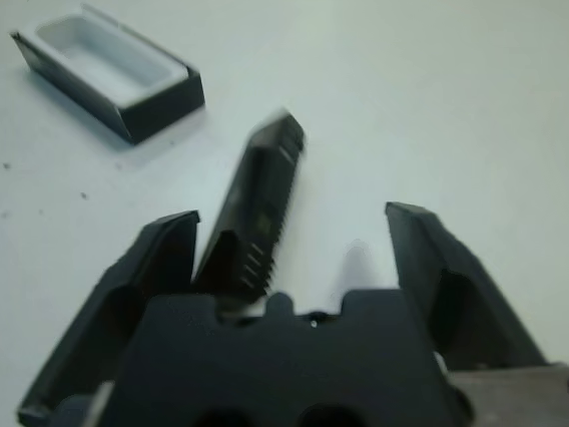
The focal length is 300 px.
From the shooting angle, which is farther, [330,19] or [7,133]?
[330,19]

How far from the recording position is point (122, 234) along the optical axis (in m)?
0.12

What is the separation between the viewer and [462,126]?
0.607 feet

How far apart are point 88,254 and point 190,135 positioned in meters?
0.08

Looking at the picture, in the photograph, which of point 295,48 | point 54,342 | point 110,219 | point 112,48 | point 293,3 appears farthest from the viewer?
point 293,3

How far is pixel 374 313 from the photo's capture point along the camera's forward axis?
57mm

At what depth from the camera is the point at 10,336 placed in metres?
0.10

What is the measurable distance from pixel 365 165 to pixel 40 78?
7.75 inches

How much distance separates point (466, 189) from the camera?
6.05 inches

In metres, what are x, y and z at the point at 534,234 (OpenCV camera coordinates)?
(0.120, 0.010, 0.140)

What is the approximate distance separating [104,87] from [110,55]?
0.06m

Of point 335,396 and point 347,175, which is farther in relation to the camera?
point 347,175

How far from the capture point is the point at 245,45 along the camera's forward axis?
21.9 centimetres

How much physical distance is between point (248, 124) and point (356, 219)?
0.08 m

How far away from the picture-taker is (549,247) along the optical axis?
0.14 m

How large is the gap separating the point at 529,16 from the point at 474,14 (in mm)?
69

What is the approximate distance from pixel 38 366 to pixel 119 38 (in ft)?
0.55

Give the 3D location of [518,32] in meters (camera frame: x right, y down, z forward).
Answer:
(0.217, -0.168, 0.273)

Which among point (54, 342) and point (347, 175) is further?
point (347, 175)

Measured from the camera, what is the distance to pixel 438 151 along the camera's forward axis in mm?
169

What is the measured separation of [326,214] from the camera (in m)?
0.14

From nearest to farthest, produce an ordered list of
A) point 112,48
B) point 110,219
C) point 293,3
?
point 110,219
point 112,48
point 293,3

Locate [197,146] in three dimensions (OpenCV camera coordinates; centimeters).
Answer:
(-4.5, -3.5, 15.7)
